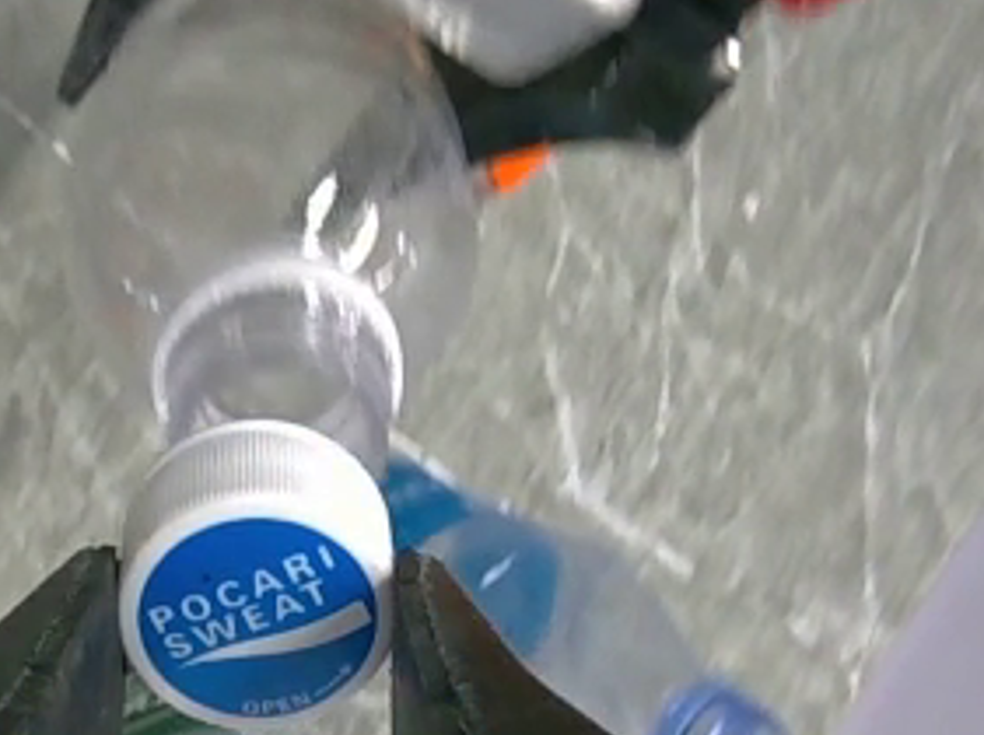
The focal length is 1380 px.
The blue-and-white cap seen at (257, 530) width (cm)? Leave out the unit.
2.7
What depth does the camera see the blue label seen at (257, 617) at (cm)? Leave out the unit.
14.2
